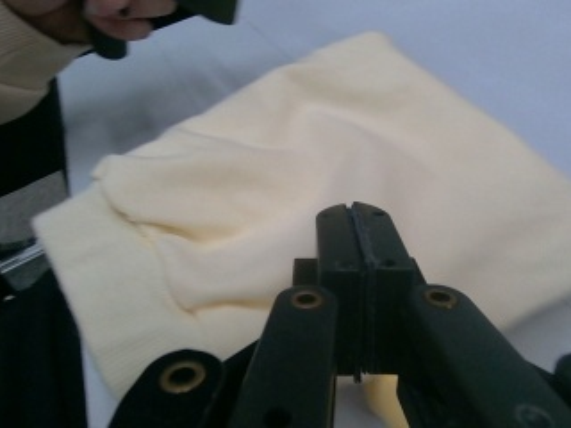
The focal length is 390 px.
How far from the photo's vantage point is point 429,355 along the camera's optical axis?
6.0 centimetres

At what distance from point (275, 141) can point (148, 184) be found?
0.197 ft

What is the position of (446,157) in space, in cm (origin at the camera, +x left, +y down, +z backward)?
(-7.3, -2.5, -16.9)

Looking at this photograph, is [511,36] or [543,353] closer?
[543,353]

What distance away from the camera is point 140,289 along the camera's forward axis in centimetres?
16.0

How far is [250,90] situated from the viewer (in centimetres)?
19.9

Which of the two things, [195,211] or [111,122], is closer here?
[195,211]

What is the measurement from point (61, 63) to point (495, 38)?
12.57 inches

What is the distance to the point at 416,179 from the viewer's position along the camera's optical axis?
6.41 inches

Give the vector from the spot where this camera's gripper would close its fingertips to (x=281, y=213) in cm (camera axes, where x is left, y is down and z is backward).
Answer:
(1.9, -0.7, -5.2)

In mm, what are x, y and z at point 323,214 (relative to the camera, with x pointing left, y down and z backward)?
(-11, 0, -110)

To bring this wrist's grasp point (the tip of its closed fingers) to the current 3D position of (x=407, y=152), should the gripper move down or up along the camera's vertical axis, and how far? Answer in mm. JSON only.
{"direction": "up", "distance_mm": 34}

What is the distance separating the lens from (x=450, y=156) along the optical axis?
169mm

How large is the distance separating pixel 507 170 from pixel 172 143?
0.505ft

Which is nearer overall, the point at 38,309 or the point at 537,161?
the point at 537,161

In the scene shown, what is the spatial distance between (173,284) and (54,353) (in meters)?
0.192

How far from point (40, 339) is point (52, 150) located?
103.4 cm

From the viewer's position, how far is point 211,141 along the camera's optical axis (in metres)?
0.183

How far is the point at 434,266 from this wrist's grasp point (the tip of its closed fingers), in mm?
43

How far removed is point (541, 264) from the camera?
13.9 cm

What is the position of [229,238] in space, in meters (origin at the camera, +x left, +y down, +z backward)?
(0.023, 0.010, -0.164)

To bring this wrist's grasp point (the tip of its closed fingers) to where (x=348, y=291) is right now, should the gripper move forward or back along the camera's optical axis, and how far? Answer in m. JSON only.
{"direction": "back", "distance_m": 0.034}

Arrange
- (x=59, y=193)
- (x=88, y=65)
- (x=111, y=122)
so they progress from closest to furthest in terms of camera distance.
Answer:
1. (x=111, y=122)
2. (x=88, y=65)
3. (x=59, y=193)

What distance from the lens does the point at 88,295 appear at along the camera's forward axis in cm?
16.4

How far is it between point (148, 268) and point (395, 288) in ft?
0.392

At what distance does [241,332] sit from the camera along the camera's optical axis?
13.3 centimetres

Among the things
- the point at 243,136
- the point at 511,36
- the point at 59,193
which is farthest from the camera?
the point at 59,193
